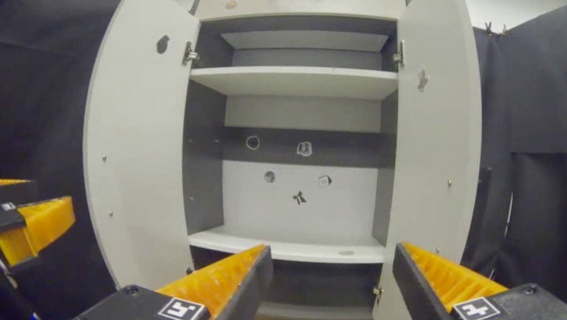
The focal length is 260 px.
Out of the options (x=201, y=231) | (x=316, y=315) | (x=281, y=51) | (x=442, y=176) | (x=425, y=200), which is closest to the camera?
(x=442, y=176)

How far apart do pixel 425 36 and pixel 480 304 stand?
16.41 inches

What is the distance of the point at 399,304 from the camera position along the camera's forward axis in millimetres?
343

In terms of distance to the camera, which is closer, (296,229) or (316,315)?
(316,315)

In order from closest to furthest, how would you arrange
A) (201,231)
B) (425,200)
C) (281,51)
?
(425,200) → (201,231) → (281,51)

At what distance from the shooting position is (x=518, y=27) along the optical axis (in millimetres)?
619

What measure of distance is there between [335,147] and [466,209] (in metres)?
0.549

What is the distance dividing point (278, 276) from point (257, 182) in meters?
0.353

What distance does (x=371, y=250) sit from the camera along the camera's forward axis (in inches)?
22.10

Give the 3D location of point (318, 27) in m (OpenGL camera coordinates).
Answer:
(0.076, 0.386, -0.556)

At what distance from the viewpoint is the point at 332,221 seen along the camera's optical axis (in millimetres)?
759

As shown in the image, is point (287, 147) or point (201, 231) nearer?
point (201, 231)

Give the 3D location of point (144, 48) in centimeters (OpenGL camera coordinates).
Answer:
(-26.8, 22.2, -36.5)

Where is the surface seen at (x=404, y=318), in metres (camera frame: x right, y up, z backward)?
(0.188, -0.314, -0.307)

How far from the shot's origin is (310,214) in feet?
2.530

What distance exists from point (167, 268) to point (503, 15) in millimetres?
1986

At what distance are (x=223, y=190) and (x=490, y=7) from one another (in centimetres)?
177.4

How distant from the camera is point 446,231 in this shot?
0.243 m

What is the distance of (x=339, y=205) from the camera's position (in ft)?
2.468

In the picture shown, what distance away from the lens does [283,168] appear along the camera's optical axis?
0.780 meters

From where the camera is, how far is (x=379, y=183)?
0.689 meters

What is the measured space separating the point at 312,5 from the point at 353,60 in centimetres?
29.8

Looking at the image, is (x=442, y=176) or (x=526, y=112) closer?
(x=442, y=176)
